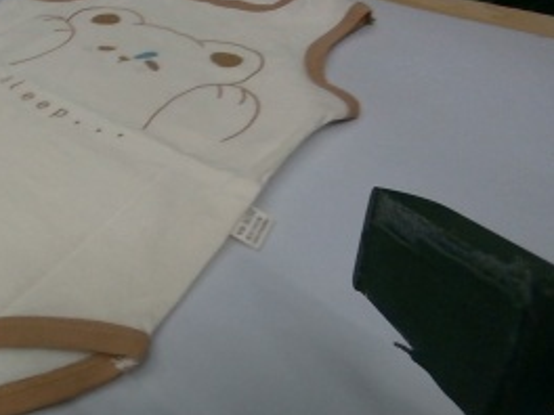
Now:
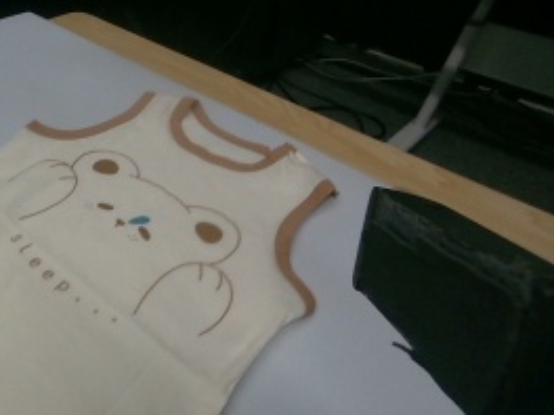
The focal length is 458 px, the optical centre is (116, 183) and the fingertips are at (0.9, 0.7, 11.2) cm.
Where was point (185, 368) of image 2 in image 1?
[208, 167]
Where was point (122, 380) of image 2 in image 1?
[133, 183]
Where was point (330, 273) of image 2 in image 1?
[373, 81]
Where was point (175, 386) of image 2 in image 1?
[197, 183]
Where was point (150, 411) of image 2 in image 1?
[167, 206]
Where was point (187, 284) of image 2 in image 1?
[205, 101]
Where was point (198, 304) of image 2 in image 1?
[219, 116]
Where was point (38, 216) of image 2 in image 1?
[31, 61]
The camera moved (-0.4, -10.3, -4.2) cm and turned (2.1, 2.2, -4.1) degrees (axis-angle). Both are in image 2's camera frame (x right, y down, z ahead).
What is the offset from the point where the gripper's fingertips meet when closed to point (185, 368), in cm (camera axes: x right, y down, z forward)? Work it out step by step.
In image 1: (208, 167)
Lens distortion: small
Without the rotation = (208, 167) rotated by (-2.1, -2.2, 4.1) degrees = (190, 190)
Parallax in y = 190 - 368 = -178 px
Pixels from centre = 190 - 183 = 7 px
Depth = (focal length * move down - pixels from centre * move ahead) / parallax = (458 * (-10.3) - 7 * (-4.2)) / (-178) = (-4717.4 - (-29.4)) / (-178) = -4688 / (-178) = 26.3 cm
Right of the camera = (x - centre x) * depth / focal length = (185 - 116) * 26.3 / 458 = 4.0 cm
Down from the camera = (y - centre y) * depth / focal length = (368 - 183) * 26.3 / 458 = 10.6 cm
Offset = (right, down, depth) - fingertips = (4.0, 10.6, 26.3) - (0.9, 0.7, 11.2) = (3.1, 9.9, 15.1) cm
Between the fingers? no
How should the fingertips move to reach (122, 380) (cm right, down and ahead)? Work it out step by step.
In image 1: (133, 183)
Lens distortion: small
Without the rotation = (133, 183) rotated by (-2.1, -2.2, 4.1) degrees = (115, 200)
Parallax in y = 200 - 380 = -180 px
Pixels from centre = 200 - 183 = 17 px
Depth = (focal length * move down - pixels from centre * move ahead) / parallax = (458 * (-10.3) - 17 * (-4.2)) / (-180) = (-4717.4 - (-71.4)) / (-180) = -4646 / (-180) = 25.8 cm
Right of the camera = (x - centre x) * depth / focal length = (122 - 116) * 25.8 / 458 = 0.3 cm
Down from the camera = (y - centre y) * depth / focal length = (380 - 183) * 25.8 / 458 = 11.1 cm
Offset = (right, down, depth) - fingertips = (0.3, 11.1, 25.8) - (0.9, 0.7, 11.2) = (-0.6, 10.4, 14.6) cm
Between the fingers? no
